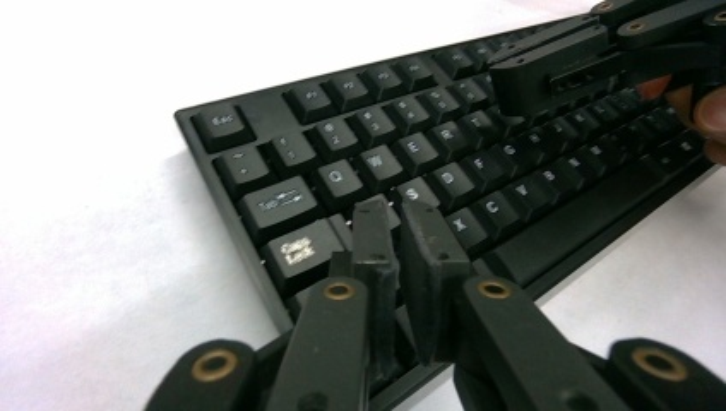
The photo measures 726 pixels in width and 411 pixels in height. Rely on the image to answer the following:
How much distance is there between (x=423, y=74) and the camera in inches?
6.84

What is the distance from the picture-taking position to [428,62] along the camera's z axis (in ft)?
0.611

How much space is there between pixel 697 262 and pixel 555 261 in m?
0.098

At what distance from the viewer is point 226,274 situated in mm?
129

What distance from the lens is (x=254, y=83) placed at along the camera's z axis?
0.587 feet

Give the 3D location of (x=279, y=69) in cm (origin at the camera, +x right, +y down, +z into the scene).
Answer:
(-4.1, -6.9, 18.8)

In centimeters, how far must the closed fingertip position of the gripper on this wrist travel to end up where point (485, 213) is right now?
4.8

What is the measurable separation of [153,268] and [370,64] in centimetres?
12.6

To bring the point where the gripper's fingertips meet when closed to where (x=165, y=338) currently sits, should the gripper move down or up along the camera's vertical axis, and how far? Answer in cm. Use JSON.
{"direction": "down", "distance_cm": 3.5}

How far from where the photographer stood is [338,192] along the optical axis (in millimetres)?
131

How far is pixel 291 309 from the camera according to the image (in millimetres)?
112

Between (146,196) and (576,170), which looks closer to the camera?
(146,196)

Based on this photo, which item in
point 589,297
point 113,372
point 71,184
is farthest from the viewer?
point 589,297

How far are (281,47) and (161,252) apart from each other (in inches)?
4.94

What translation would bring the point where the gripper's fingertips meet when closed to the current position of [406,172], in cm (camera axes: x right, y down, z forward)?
(0.7, -2.0, 3.6)

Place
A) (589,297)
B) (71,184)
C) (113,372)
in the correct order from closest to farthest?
1. (113,372)
2. (71,184)
3. (589,297)

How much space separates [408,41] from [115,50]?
0.511 ft

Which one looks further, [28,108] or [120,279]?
[28,108]

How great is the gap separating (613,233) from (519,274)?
0.059 metres

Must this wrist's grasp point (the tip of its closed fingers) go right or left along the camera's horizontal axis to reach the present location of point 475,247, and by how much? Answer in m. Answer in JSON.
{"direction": "right", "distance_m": 0.031}

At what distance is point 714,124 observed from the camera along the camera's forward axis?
0.437 ft

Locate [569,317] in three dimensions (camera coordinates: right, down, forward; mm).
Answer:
(85, 46, 150)

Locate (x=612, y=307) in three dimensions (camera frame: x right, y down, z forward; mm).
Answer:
(107, 44, 157)

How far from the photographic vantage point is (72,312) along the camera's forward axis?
0.369ft

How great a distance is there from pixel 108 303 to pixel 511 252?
13.8cm

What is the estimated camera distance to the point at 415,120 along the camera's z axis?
157 mm

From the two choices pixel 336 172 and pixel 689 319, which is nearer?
pixel 336 172
